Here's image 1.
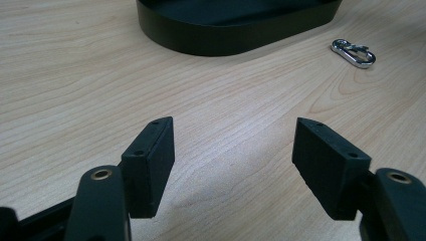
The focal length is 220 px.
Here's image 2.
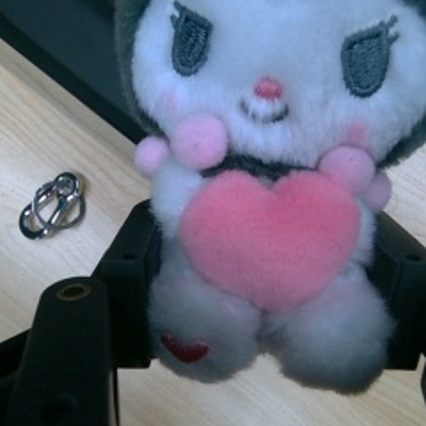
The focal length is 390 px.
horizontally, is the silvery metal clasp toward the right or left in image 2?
left
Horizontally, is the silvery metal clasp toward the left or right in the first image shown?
right
